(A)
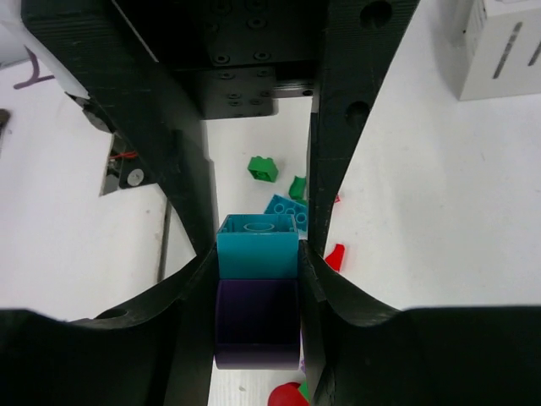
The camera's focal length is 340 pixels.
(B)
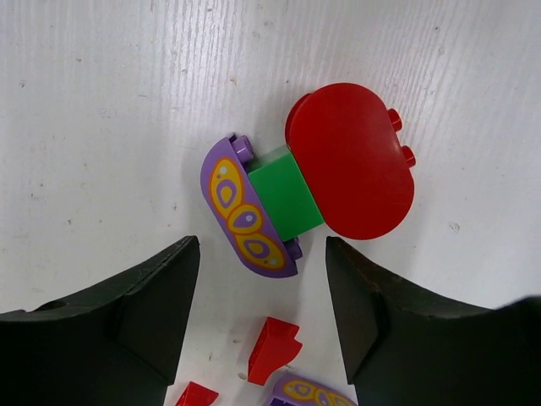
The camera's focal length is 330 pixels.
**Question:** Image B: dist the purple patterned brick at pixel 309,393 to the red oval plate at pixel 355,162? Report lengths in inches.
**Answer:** Approximately 5.1 inches

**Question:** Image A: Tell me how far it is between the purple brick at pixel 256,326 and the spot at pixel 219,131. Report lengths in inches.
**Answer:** Approximately 17.6 inches

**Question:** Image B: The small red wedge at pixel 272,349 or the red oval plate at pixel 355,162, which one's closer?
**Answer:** The red oval plate

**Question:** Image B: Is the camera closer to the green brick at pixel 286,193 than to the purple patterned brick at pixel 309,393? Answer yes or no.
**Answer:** Yes

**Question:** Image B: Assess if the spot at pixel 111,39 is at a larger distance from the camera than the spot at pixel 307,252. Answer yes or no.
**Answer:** No

